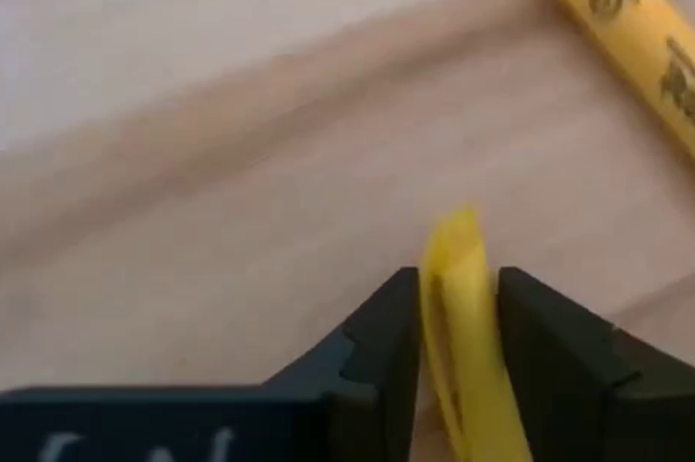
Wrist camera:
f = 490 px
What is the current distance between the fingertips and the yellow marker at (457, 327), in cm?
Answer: About 0.9 cm.
